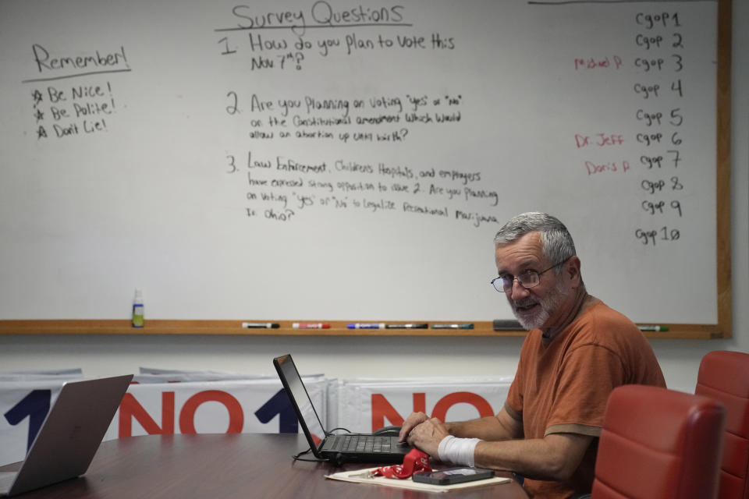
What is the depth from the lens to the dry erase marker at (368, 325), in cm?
316.0
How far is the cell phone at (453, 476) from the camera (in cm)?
149.4
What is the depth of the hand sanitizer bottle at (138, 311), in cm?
319.4
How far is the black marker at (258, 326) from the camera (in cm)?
318.2
